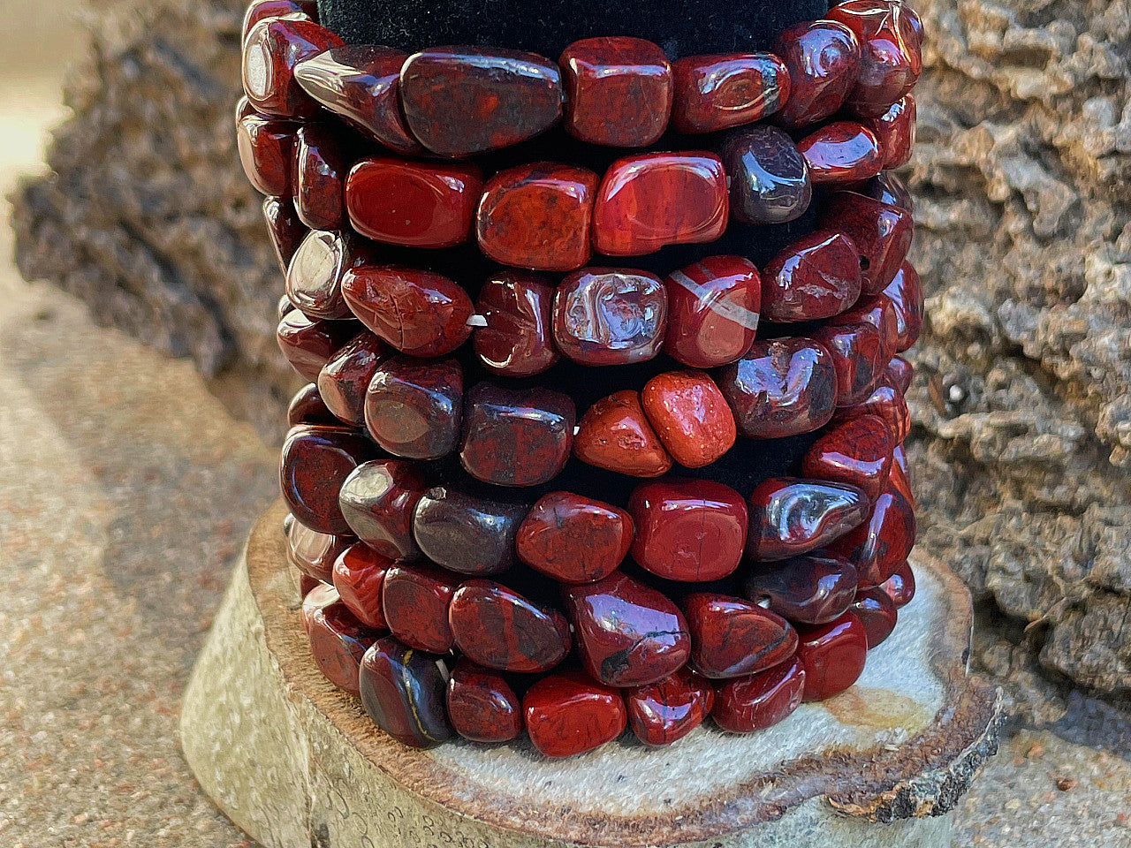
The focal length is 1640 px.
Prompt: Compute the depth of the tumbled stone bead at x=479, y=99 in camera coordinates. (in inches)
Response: 6.6 in

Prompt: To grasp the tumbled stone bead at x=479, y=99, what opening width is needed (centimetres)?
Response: 1.1 cm

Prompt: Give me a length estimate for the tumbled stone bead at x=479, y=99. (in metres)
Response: 0.016 m

